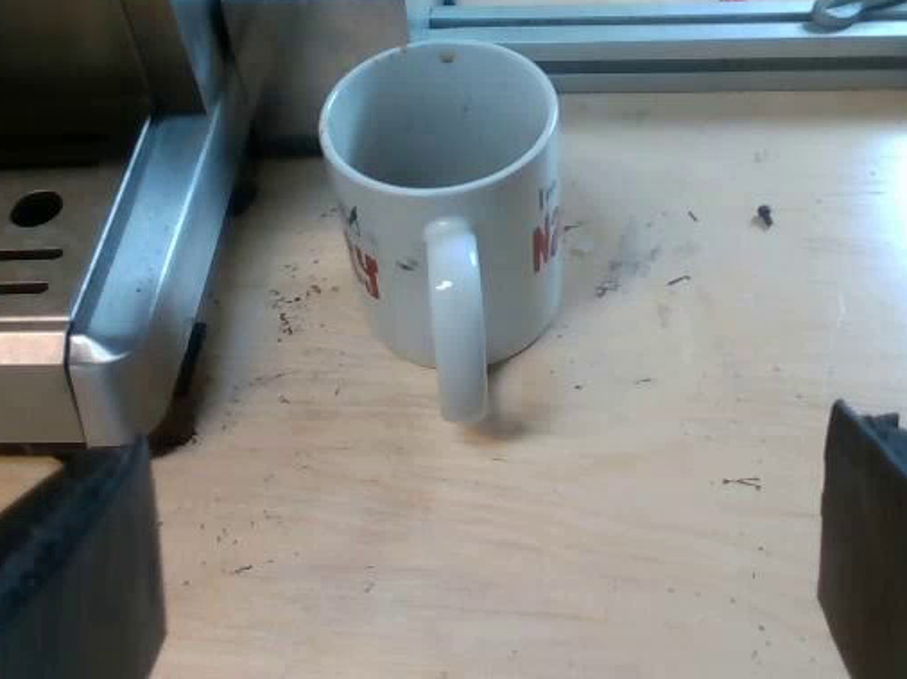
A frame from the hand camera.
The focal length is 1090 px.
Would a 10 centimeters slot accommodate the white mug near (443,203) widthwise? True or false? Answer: True.
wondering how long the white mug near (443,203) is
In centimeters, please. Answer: About 13.9 centimeters, I think.
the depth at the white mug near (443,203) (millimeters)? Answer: The camera is 354 millimeters from the white mug near (443,203).
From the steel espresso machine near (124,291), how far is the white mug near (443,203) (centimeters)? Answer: Roughly 12.1 centimeters.
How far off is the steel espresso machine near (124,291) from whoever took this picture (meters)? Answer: It's 0.386 meters away.
